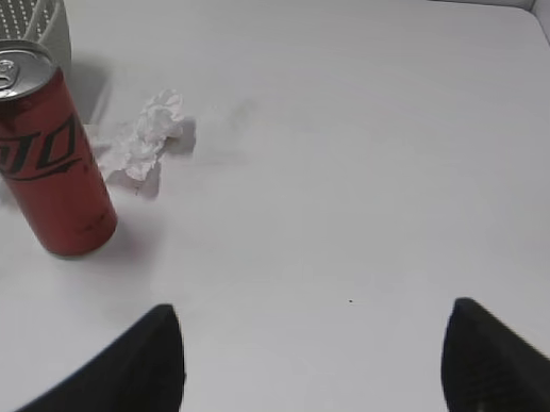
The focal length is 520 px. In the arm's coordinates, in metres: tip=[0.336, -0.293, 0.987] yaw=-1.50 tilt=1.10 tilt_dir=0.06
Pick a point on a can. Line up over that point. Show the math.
Can: pixel (33, 137)
Going straight down, the gripper lands: below the image
Offset right in the image ≈ -0.153 m
Offset up in the image ≈ 0.173 m
Image right, in the arm's axes = (cos(yaw), sin(yaw)) = (cos(-1.50), sin(-1.50)) = (0.071, -0.997)
Image up, in the arm's axes = (-sin(yaw), cos(yaw)) = (0.997, 0.071)
Move = offset right * image right + offset up * image up = -0.153 * (0.071, -0.997) + 0.173 * (0.997, 0.071) = (0.162, 0.165) m
Target = tip + move = (0.336, -0.293) + (0.162, 0.165) = (0.498, -0.128) m
Length of the move = sqrt(0.162^2 + 0.165^2) = 0.231 m
Lined up before moving (within 0.02 m)? 0.231 >= 0.02, so no
